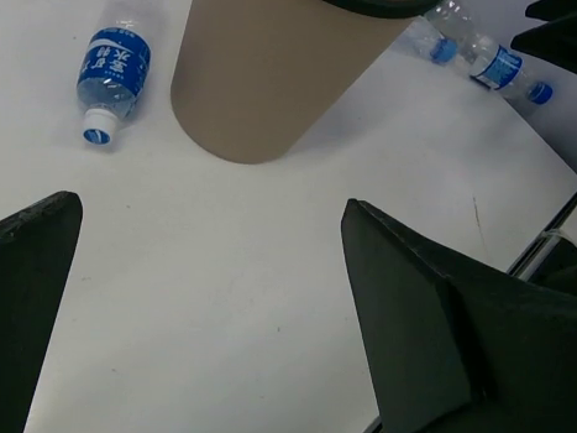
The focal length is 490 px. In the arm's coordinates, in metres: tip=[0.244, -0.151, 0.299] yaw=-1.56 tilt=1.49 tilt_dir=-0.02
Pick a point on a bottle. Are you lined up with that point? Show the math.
Bottle: pixel (114, 68)
Spot straight below the gripper: (105, 374)
Error right in the picture ~ -0.035 m
Error up in the picture ~ 0.255 m
Picture right, in the arm's axes = (cos(yaw), sin(yaw)) = (cos(-1.56), sin(-1.56)) = (0.011, -1.000)
Picture up, in the arm's axes = (-sin(yaw), cos(yaw)) = (1.000, 0.011)
Move = error right * picture right + error up * picture up = -0.035 * (0.011, -1.000) + 0.255 * (1.000, 0.011) = (0.255, 0.038) m
Goal = tip + move = (0.244, -0.151) + (0.255, 0.038) = (0.499, -0.113) m
Distance to move = sqrt(0.255**2 + 0.038**2) = 0.258 m
Lined up (within 0.02 m)? 0.258 >= 0.02, so no
